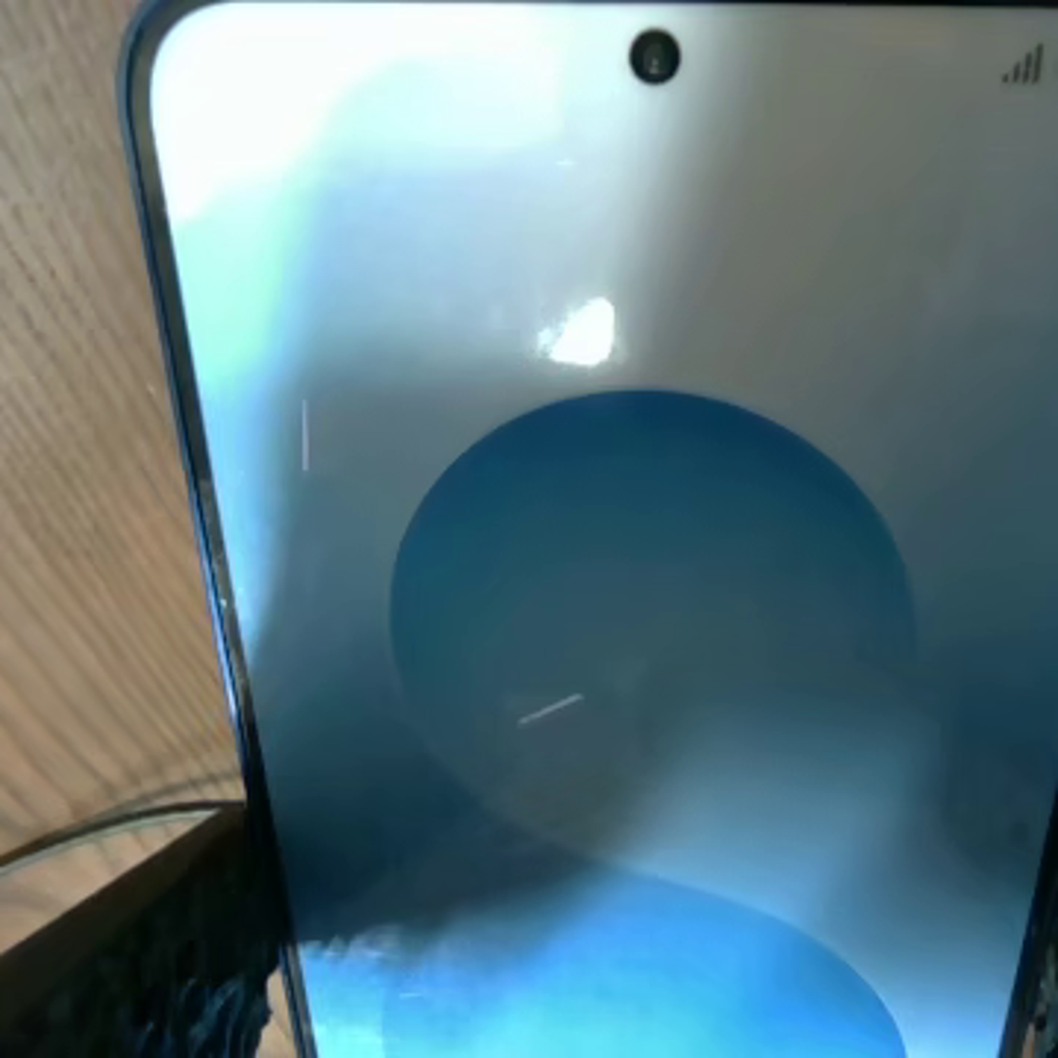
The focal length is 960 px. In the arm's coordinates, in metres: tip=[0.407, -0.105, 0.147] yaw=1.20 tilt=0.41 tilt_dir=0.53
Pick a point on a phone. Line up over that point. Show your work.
Phone: at (674, 295)
Spot straight below the gripper: (655, 868)
Error right in the image ≈ 0.006 m
Error up in the image ≈ 0.055 m
Image right, in the arm's axes = (cos(yaw), sin(yaw)) = (cos(1.20), sin(1.20)) = (0.362, 0.932)
Image up, in the arm's axes = (-sin(yaw), cos(yaw)) = (-0.932, 0.362)
Move = error right × image right + error up × image up = 0.006 × (0.362, 0.932) + 0.055 × (-0.932, 0.362) = (-0.049, 0.026) m
Target = tip + move = (0.407, -0.105) + (-0.049, 0.026) = (0.358, -0.079) m
Length of the move = √((-0.049)² + 0.026²) = 0.055 m
Lined up to begin with (within 0.02 m)? 0.055 ≥ 0.02, so no
